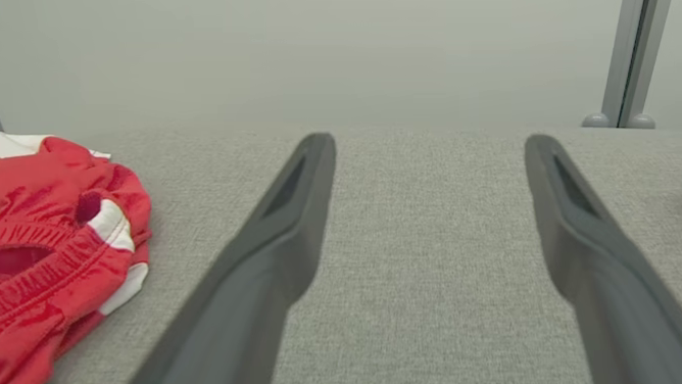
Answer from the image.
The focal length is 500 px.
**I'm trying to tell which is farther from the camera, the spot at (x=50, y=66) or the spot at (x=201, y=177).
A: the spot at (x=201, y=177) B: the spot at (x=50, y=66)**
B

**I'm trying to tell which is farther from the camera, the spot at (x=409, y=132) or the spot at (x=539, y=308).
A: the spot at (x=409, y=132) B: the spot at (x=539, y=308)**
A

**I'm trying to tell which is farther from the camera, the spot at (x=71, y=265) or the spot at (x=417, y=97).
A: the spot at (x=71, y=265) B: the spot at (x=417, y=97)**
B

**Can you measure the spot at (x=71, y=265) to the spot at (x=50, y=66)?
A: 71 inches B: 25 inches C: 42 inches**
B

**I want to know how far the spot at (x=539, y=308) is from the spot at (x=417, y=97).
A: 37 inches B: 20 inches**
B

